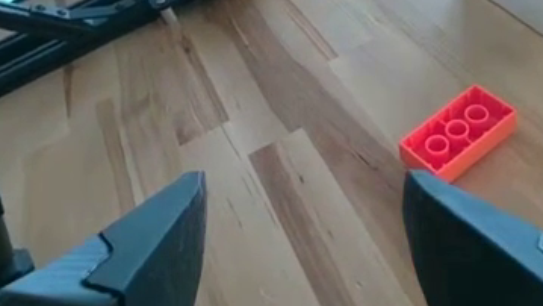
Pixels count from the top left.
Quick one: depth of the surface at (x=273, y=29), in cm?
43.2 centimetres

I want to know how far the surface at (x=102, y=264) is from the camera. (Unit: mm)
66 millimetres

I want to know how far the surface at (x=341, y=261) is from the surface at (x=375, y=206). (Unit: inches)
1.6 inches

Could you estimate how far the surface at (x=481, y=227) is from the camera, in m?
0.079 metres

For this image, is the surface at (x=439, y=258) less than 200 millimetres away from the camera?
yes

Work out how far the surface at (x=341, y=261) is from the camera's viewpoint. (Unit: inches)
11.4 inches

